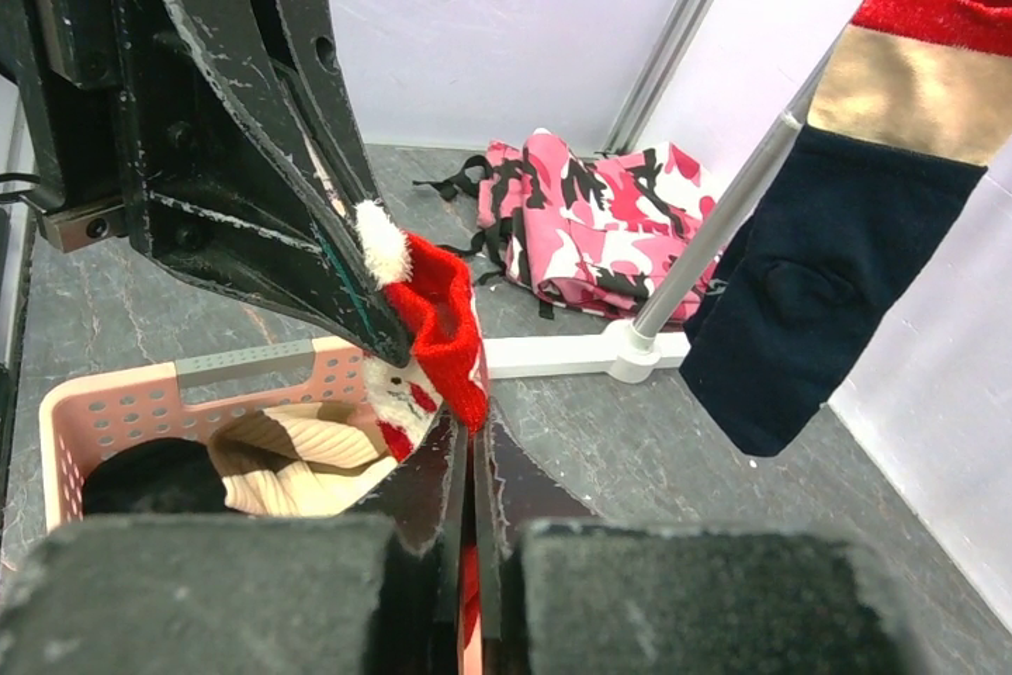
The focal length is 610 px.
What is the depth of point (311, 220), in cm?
15.3
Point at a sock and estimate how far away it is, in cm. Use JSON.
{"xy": [943, 63], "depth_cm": 23.4}
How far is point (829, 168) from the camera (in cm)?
27.2
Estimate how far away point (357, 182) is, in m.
0.156
